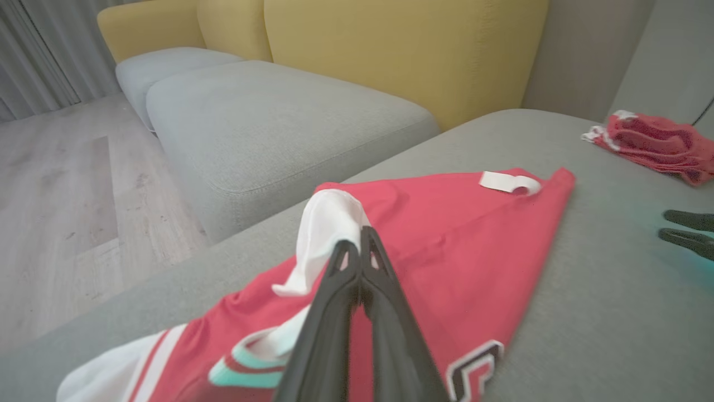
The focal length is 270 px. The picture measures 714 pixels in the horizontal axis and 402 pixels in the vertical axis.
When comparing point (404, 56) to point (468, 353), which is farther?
point (404, 56)

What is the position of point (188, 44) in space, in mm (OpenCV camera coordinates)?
(-1284, -1288, 2020)

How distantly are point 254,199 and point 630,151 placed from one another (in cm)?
55.8

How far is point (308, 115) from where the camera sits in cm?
59.9

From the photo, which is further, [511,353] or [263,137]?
[263,137]

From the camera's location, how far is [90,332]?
0.23m

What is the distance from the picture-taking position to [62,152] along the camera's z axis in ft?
4.85

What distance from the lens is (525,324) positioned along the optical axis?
190mm

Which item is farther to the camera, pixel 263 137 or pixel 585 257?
pixel 263 137

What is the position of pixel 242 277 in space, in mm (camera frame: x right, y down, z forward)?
(-105, 60, 249)

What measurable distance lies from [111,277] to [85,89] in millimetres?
2717

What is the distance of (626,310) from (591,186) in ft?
0.58

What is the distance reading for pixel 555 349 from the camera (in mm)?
176

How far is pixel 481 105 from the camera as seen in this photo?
680 mm

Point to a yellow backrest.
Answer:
[401, 51]

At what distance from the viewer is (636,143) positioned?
14.25 inches

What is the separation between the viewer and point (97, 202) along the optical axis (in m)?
1.04

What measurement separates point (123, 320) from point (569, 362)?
0.35 m
